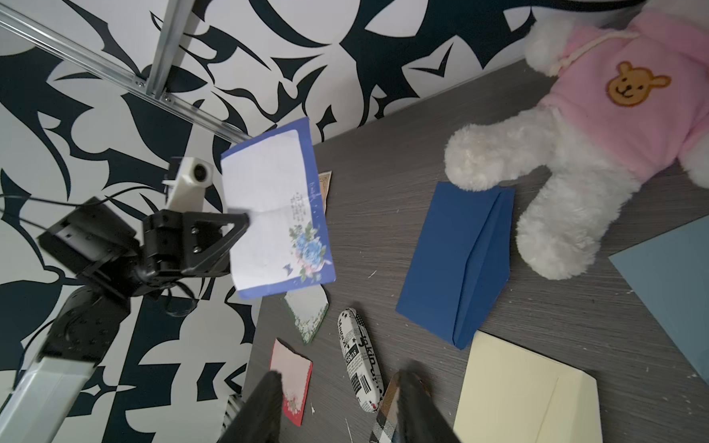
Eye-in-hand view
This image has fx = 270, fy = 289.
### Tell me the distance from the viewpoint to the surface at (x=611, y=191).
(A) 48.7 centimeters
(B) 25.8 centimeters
B

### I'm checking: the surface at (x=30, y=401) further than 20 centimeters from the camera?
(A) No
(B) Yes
B

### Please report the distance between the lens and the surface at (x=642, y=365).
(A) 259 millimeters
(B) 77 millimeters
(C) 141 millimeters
A

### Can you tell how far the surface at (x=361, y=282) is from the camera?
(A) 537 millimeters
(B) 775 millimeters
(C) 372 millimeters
A

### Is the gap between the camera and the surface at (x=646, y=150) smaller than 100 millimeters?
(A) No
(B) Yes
A

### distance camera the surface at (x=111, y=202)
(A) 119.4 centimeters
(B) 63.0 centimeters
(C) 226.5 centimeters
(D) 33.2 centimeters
B

